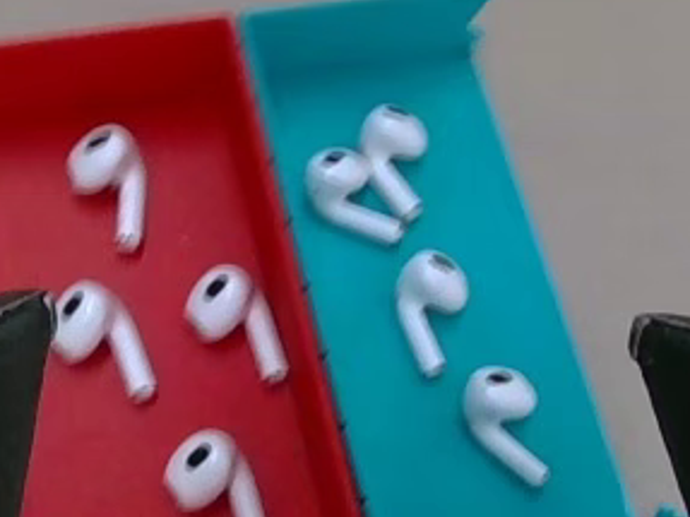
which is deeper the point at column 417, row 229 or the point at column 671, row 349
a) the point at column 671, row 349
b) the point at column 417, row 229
b

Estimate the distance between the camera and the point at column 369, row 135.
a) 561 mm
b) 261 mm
b

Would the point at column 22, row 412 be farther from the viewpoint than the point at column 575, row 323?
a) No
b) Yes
a

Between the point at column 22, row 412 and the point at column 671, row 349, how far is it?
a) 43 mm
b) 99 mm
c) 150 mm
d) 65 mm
d

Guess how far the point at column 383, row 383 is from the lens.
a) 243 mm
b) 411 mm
a

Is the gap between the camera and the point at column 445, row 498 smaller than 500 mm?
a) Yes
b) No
a

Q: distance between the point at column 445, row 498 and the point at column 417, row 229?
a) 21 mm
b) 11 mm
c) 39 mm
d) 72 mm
d

